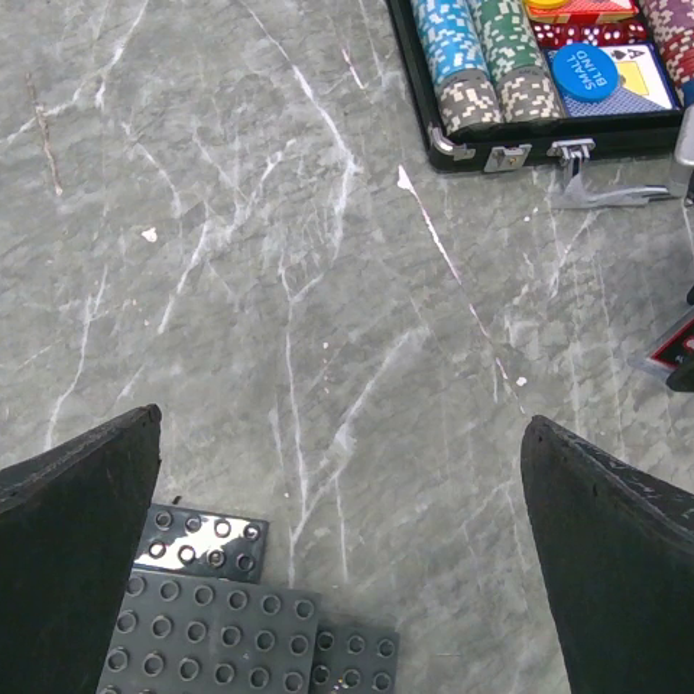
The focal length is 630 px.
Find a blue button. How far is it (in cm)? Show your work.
Pixel: (584, 68)
Opposite edges: (566, 44), (602, 99)
Size in the image = sqrt((602 - 566)^2 + (99 - 44)^2) = 66 px
Real size ≈ 4.9 cm
Depth = focal length * real size / size in the image = 630 * 4.9 / 66 = 46.8 cm
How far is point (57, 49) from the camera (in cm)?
44.5
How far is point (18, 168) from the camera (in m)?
0.411
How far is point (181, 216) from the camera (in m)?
0.413
